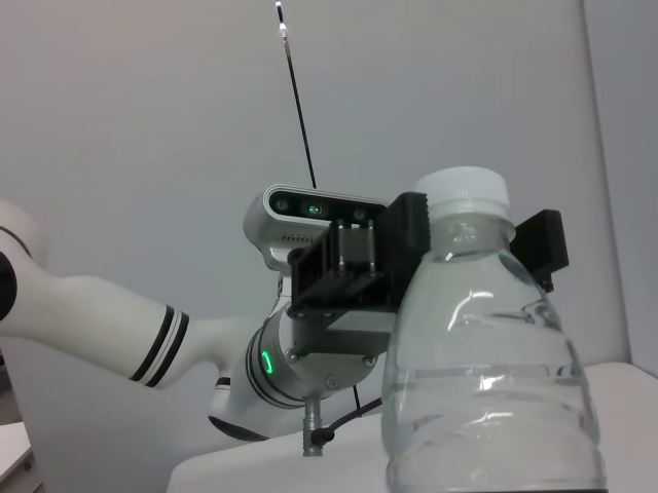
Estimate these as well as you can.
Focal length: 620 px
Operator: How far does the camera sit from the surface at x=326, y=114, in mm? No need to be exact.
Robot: About 736 mm.
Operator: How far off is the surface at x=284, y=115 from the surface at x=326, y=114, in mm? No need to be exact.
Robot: About 50 mm.
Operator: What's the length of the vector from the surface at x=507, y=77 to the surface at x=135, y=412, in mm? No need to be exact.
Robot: About 604 mm.
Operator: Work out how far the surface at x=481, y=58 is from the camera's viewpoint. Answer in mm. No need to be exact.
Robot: About 744 mm.
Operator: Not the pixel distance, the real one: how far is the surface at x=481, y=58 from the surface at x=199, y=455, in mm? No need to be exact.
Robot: About 593 mm.
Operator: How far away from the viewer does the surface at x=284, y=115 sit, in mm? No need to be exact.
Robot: About 727 mm.
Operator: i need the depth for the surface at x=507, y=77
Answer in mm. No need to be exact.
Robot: About 751 mm.
